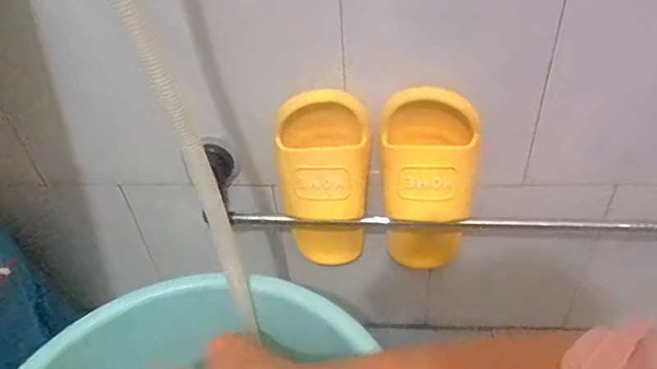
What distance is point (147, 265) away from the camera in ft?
2.29

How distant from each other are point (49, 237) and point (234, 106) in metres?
0.36

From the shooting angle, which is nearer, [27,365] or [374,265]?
[27,365]

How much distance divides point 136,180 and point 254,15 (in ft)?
0.91

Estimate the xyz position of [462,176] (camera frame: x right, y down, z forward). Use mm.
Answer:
(139, -8, 496)

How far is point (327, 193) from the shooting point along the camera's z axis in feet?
1.65

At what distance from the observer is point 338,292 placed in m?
0.71

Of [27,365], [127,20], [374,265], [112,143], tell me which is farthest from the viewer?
[374,265]

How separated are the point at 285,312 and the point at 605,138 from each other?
1.349ft

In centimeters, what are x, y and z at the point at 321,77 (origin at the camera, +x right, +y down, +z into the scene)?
(-0.7, -11.1, 49.5)

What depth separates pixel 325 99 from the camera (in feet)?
1.54

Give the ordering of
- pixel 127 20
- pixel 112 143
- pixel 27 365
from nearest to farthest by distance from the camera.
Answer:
1. pixel 127 20
2. pixel 27 365
3. pixel 112 143

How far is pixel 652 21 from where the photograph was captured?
45.3cm

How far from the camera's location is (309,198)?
513 mm

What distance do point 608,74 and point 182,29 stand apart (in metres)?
0.44

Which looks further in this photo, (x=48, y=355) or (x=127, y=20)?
(x=48, y=355)

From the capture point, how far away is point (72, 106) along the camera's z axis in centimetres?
55.4

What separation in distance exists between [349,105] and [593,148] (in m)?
0.30

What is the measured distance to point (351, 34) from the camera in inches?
18.54

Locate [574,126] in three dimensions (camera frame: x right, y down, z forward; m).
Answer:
(0.278, -0.065, 0.541)

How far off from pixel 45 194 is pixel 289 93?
0.37m

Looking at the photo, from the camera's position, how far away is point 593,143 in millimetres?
553

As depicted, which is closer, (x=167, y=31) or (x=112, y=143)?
(x=167, y=31)
